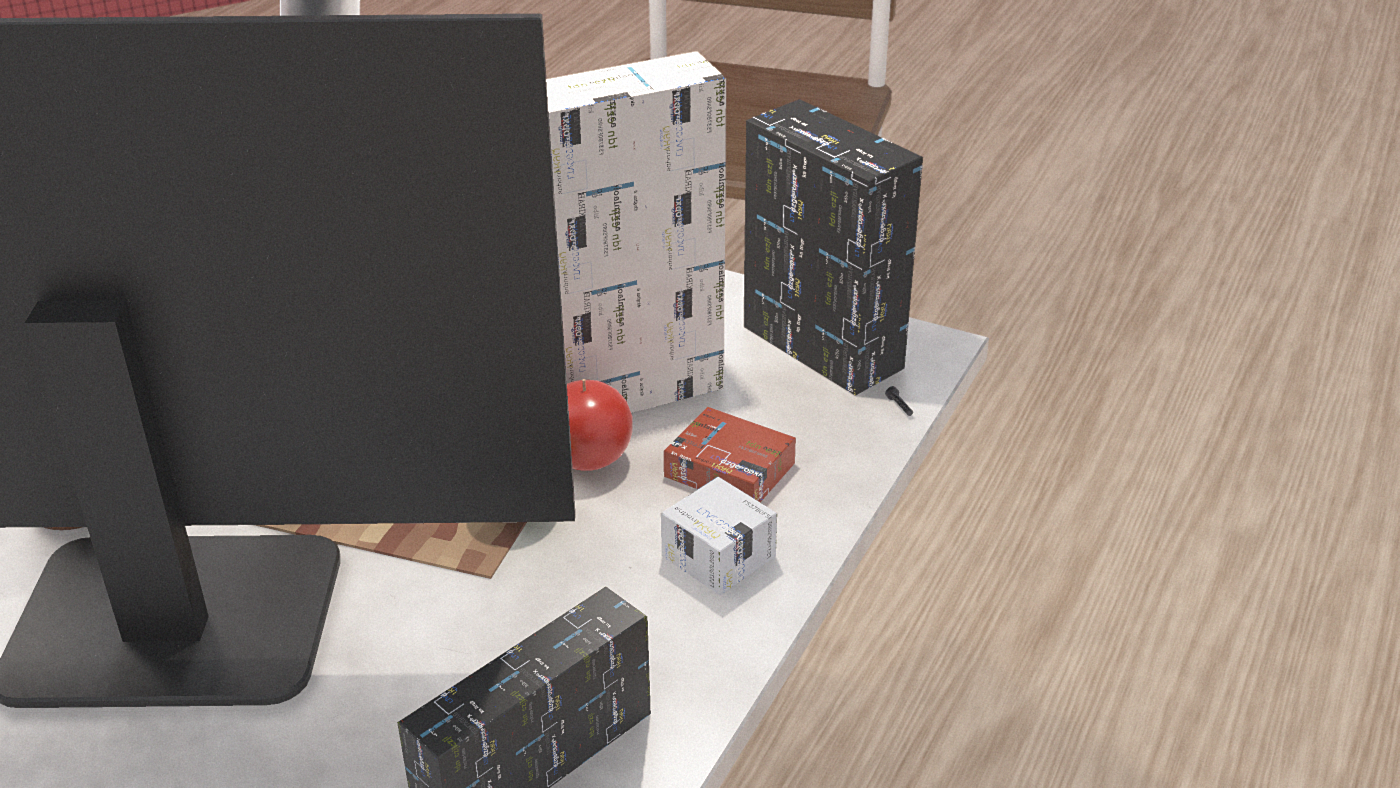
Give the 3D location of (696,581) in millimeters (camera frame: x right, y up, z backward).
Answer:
(-3, -140, -1170)

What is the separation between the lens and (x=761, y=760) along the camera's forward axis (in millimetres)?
2022

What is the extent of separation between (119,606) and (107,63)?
400mm

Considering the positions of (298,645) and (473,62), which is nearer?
(473,62)

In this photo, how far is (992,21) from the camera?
13.085ft

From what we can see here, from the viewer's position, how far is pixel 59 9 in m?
3.897

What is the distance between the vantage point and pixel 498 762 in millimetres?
959

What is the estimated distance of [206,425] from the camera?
3.378 ft

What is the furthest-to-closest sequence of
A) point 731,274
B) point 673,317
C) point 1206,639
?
point 1206,639
point 731,274
point 673,317

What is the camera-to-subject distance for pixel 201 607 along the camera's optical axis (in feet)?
3.647

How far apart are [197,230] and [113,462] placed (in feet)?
0.580

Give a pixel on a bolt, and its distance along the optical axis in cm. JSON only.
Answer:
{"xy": [895, 396], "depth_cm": 134.7}

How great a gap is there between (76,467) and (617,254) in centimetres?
43.8

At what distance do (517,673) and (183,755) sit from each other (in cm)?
24.8

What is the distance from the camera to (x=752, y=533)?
115.3 centimetres

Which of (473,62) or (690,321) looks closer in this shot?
(473,62)

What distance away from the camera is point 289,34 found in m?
0.871

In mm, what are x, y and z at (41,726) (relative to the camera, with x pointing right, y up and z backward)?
(-445, -225, -1057)
